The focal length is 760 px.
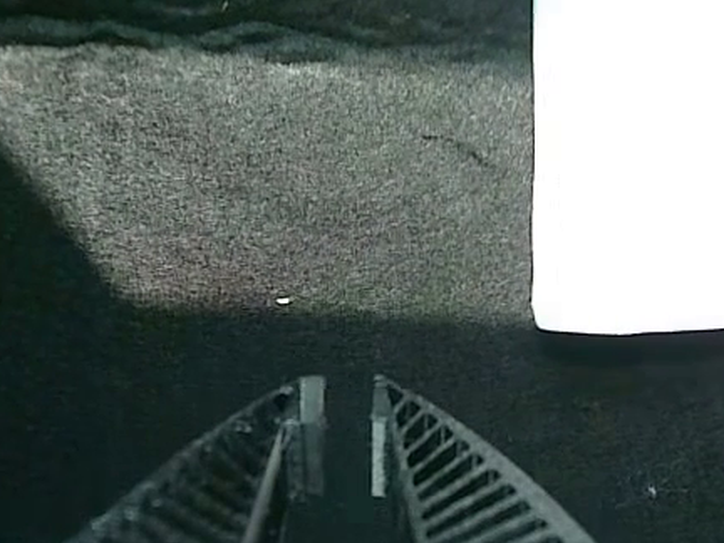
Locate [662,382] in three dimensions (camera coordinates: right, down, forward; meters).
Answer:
(0.094, 0.035, 0.236)

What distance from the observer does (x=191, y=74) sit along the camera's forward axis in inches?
8.84

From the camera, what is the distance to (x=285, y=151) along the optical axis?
0.747 feet

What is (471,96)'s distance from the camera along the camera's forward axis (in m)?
0.22

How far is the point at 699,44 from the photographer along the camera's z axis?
0.22 metres

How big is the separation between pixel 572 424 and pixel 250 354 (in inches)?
4.12

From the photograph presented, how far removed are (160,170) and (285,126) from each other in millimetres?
40

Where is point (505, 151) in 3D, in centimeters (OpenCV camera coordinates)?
(4.2, -3.5, 22.2)

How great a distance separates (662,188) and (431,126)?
0.233 ft

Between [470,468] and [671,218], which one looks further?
[671,218]

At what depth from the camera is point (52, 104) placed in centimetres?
22.8

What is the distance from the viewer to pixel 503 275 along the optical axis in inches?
9.11

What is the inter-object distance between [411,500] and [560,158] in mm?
146

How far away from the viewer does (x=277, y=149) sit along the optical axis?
22.8 cm

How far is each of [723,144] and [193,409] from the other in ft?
0.59

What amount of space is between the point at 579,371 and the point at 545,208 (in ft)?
0.17

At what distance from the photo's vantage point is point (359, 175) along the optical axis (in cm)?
22.6

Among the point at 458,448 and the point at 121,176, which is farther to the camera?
the point at 121,176

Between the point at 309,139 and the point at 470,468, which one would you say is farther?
the point at 309,139

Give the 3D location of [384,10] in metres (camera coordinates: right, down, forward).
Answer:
(0.006, -0.074, 0.219)

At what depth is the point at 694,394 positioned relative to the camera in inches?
9.30
